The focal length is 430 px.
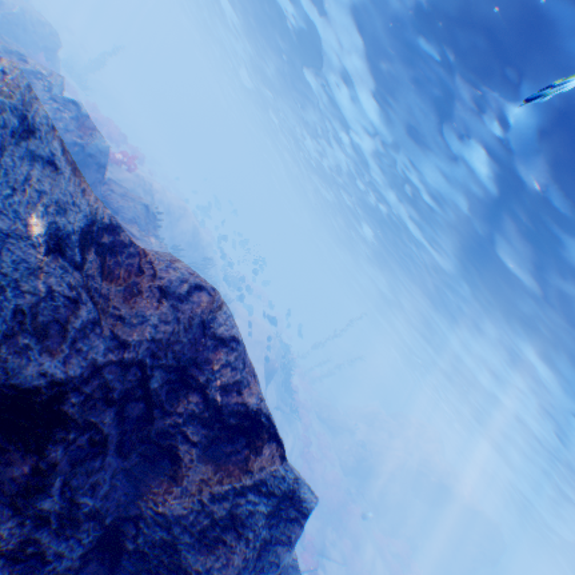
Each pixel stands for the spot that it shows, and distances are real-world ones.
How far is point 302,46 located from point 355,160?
21.8 ft

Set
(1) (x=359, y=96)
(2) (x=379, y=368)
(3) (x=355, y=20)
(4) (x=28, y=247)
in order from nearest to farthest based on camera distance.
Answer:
1. (4) (x=28, y=247)
2. (3) (x=355, y=20)
3. (1) (x=359, y=96)
4. (2) (x=379, y=368)

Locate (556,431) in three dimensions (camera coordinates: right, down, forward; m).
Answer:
(12.21, 6.46, 20.81)

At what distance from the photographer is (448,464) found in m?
39.4

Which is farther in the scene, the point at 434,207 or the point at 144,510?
the point at 434,207

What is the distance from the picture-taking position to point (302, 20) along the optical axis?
1820cm

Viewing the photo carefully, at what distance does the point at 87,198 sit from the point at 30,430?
1916 mm

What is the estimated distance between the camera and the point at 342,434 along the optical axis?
3424cm

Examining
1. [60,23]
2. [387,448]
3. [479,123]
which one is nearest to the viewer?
[479,123]

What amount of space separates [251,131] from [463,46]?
58387 millimetres

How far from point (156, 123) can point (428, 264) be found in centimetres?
6687

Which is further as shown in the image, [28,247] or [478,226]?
[478,226]

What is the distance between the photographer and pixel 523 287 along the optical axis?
14978 mm

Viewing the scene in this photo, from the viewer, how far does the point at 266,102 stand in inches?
1499

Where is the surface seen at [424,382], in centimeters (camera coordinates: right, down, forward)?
(1610, 1097, 5266)

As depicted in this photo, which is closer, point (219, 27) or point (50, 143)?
point (50, 143)

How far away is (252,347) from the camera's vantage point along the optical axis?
1026 inches

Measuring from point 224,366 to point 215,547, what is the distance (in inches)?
57.9

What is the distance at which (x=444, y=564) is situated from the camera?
1591 inches

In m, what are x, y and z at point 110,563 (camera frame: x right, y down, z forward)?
(-1.43, 2.20, 3.50)

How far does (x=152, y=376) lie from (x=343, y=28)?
15660mm

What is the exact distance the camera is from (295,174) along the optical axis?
48.3 meters

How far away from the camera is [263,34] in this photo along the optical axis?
25161 mm
